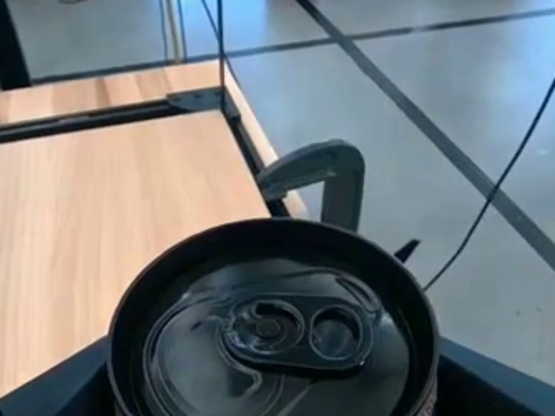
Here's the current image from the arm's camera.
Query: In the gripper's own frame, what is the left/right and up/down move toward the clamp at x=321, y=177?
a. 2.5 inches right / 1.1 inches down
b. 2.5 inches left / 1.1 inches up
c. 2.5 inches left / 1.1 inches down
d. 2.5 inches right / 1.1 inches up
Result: a.
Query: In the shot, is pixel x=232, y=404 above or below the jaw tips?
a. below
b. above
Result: a.
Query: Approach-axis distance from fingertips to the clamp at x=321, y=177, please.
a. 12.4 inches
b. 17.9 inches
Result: a.
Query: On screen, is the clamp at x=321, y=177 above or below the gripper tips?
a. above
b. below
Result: a.
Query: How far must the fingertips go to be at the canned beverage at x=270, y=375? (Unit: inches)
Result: 0.9 inches
